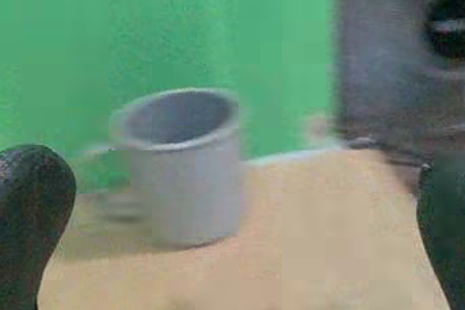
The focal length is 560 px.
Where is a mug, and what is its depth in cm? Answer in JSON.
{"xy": [205, 195], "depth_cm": 35.4}
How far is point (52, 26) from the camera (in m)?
0.385
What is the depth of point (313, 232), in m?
0.362
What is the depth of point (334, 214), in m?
0.377
